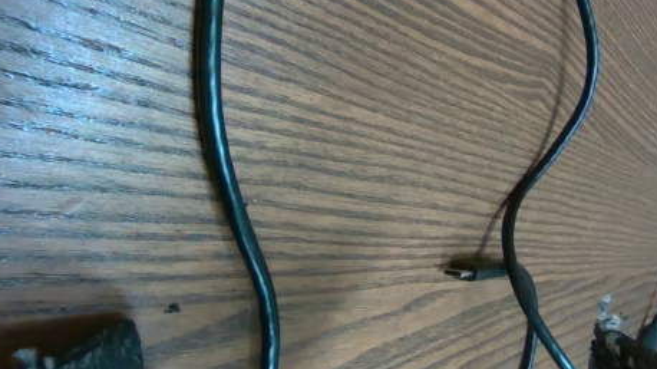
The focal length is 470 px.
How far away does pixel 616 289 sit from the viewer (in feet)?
1.00

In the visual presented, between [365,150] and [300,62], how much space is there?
0.105 feet

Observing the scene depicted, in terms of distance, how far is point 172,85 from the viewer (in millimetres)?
96

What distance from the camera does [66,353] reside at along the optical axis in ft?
0.26

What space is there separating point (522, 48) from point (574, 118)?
0.05m

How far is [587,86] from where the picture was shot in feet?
0.65

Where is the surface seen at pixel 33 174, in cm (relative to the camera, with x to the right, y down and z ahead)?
(-5.1, -0.2, 8.5)

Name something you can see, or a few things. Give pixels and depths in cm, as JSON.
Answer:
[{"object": "small plug", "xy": [472, 270], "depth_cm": 17.4}]

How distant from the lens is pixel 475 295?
187 mm

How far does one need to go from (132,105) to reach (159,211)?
22mm

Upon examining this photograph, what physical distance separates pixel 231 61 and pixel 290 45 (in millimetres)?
16

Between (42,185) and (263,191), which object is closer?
(42,185)

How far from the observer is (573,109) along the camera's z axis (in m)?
0.21

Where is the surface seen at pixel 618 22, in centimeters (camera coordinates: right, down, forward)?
(15.1, -8.4, 22.8)

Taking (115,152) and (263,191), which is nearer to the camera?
(115,152)

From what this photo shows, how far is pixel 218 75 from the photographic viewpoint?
99mm

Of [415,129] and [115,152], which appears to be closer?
[115,152]

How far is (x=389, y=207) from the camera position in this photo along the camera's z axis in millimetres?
144
